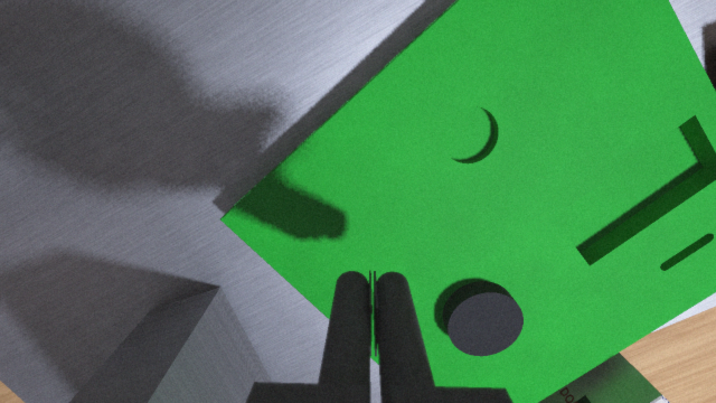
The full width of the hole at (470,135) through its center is 1.1 in.
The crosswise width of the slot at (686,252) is 0.2 in.
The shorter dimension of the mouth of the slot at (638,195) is 1.5 in.
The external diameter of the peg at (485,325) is 1.6 in.
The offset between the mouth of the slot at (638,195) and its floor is 0.5 in.
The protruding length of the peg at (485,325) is 0.4 in.
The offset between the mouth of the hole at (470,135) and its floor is 0.2 in.
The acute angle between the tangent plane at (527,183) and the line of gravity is 90°.
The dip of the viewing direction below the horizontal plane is 72°.
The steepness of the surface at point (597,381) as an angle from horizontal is 90°.
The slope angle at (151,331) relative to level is 90°.
